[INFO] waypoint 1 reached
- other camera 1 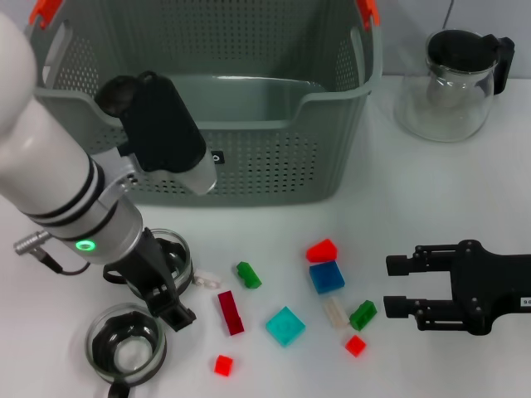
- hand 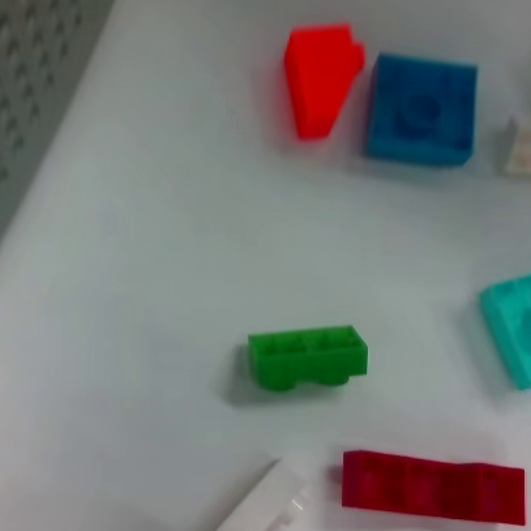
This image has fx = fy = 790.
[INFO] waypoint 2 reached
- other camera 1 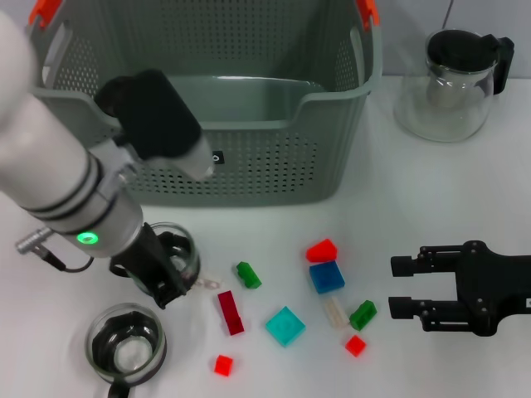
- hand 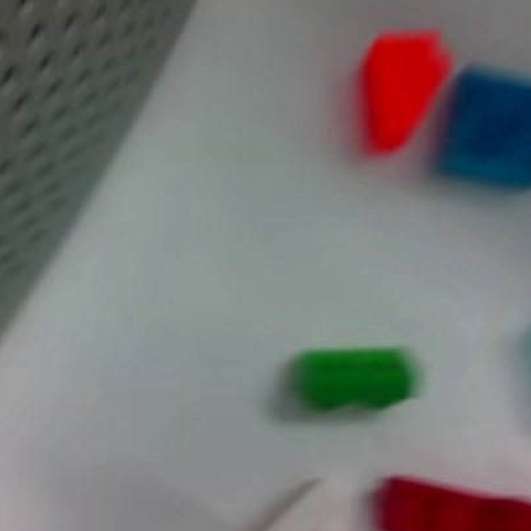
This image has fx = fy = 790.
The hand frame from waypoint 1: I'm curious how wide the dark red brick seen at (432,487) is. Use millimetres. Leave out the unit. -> 16
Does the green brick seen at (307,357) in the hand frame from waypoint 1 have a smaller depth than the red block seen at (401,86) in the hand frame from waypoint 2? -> yep
